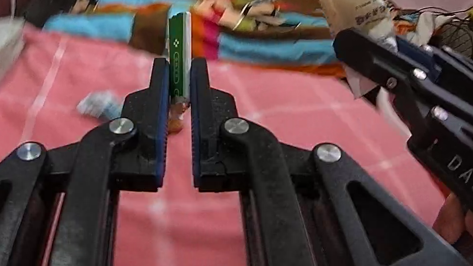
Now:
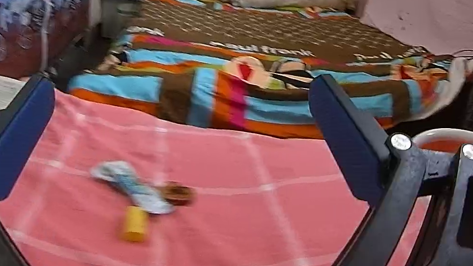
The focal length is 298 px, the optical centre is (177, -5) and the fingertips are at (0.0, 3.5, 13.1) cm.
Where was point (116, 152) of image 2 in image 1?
[99, 86]
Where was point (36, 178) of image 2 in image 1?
[22, 118]
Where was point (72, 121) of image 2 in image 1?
[52, 57]
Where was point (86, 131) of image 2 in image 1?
[67, 67]
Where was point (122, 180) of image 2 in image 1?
[109, 112]
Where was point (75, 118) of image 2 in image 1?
[55, 54]
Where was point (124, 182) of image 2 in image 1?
[111, 114]
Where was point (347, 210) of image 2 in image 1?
[337, 135]
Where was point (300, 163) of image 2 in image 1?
[284, 93]
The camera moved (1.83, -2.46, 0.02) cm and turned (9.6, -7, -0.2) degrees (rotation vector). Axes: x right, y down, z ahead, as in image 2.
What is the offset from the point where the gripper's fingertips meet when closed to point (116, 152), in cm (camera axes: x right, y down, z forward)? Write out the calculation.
In image 1: (99, 86)
Lens distortion: too large to triangulate
Depth by eye ≈ 28.1 cm
Right of the camera ≈ -6.5 cm
Down from the camera ≈ 16.7 cm
From the fingertips = (right, down, depth) − fingertips = (-6.5, 16.7, 28.1) − (0.0, 3.5, 13.1) = (-6.5, 13.2, 15.0) cm
Between the fingers? no
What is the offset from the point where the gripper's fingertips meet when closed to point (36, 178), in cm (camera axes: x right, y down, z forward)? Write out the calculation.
In image 1: (22, 118)
Lens distortion: too large to triangulate
Depth by eye ≈ 21.3 cm
Right of the camera ≈ -13.0 cm
Down from the camera ≈ 16.9 cm
From the fingertips = (right, down, depth) − fingertips = (-13.0, 16.9, 21.3) − (0.0, 3.5, 13.1) = (-13.0, 13.4, 8.2) cm
Between the fingers? no
